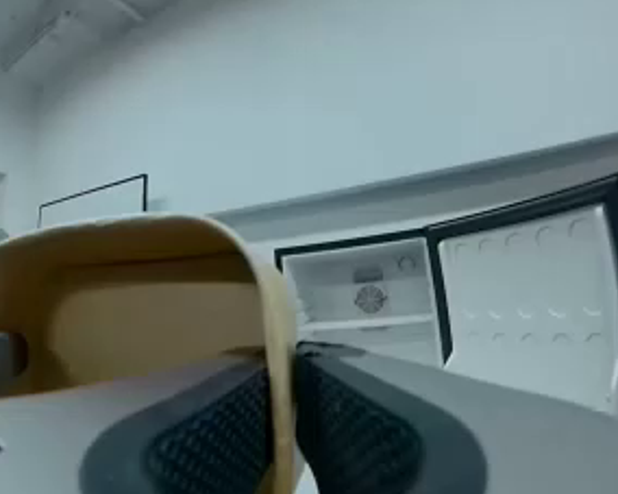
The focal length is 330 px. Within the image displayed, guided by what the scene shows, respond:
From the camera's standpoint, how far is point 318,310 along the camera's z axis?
3.540 feet

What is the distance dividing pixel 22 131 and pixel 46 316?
3.398 m

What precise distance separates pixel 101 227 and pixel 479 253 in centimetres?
67.6

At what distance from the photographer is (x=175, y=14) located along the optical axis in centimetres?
184.9

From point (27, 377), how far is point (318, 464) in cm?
16.4

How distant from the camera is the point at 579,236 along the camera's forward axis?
499 mm

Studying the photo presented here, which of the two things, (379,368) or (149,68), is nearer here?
(379,368)

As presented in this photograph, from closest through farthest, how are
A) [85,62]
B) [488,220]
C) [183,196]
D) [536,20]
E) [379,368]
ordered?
[379,368] < [488,220] < [536,20] < [183,196] < [85,62]

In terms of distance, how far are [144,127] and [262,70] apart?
879 millimetres

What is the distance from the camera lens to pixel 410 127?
4.201 ft

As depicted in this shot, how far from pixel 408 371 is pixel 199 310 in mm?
94

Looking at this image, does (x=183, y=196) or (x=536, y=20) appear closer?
(x=536, y=20)

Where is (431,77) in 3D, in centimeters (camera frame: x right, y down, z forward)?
(54.1, -70.8, 124.1)

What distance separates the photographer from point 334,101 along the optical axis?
1.399 m

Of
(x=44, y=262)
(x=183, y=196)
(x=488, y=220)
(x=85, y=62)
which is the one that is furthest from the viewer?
(x=85, y=62)

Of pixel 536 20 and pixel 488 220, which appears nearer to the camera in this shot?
pixel 488 220

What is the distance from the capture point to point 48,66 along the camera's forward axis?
218.1 cm

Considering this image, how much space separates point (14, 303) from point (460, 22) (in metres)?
1.687

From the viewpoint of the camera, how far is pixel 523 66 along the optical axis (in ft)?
3.610

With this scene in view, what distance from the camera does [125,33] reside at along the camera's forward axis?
80.74 inches

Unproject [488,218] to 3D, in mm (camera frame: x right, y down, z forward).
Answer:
(354, -46, 608)

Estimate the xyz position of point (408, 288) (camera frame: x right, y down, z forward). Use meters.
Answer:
(0.297, 0.129, 0.989)

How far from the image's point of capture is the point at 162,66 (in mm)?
1836
